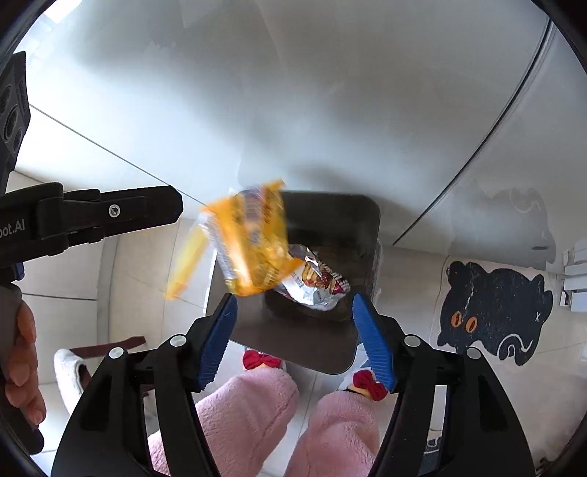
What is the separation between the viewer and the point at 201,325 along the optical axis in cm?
7.9

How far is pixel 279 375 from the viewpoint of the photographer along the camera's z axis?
48.3 cm

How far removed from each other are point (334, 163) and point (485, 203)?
0.551ft

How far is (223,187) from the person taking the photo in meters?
0.300

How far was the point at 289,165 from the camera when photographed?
20.4 centimetres

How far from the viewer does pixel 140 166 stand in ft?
0.805

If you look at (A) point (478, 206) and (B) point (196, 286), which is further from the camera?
(B) point (196, 286)

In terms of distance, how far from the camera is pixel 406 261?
0.539 metres

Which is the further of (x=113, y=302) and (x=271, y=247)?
(x=113, y=302)

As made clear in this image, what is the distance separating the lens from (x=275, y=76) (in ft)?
0.313

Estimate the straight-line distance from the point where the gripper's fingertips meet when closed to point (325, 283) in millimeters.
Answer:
72

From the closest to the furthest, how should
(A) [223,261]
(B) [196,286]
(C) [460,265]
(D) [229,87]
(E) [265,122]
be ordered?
(D) [229,87] < (E) [265,122] < (A) [223,261] < (C) [460,265] < (B) [196,286]

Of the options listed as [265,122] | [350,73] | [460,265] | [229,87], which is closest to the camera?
[350,73]

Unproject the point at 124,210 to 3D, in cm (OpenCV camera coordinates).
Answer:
(-6.7, -1.2, 7.1)

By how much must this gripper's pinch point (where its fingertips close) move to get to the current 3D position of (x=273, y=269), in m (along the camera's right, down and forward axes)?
(-0.018, -0.013, 0.057)

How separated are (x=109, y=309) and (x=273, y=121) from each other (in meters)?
1.217

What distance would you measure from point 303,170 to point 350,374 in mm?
509

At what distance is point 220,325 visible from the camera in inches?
3.34

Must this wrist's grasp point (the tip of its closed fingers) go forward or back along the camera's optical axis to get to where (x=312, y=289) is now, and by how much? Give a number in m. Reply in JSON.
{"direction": "forward", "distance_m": 0.064}

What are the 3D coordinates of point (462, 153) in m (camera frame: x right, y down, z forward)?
(0.117, -0.061, 0.114)

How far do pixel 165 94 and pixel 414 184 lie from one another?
21.6 cm

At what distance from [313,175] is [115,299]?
1.123 meters

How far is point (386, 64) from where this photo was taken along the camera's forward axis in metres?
0.072

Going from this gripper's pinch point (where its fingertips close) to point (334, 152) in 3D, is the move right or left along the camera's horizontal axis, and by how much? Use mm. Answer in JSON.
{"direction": "right", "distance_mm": 31}

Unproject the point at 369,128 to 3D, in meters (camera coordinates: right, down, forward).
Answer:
(0.048, -0.072, 0.125)

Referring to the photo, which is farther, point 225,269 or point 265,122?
point 225,269

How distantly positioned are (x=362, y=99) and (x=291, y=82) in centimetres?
3.9
